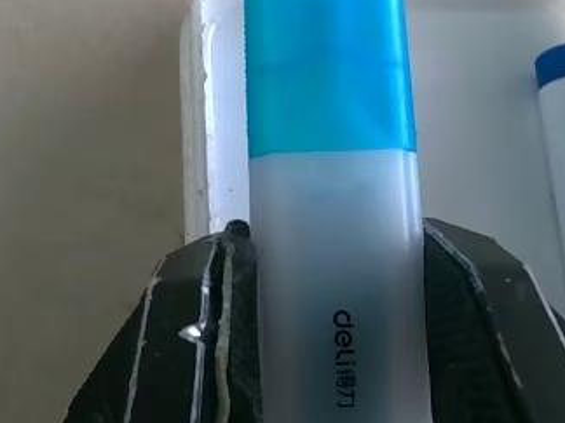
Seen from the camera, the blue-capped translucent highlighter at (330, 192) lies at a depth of 3.5 inches.
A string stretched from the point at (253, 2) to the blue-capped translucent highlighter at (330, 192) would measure 1.1 inches.
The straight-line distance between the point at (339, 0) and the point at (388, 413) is 2.1 inches.
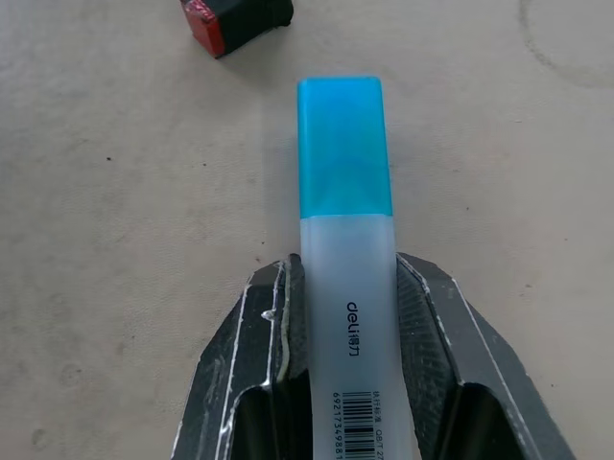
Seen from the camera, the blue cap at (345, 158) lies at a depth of 3.8 inches.
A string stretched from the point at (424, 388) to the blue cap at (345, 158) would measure 2.2 inches.
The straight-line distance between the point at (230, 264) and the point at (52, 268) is 2.0 inches.
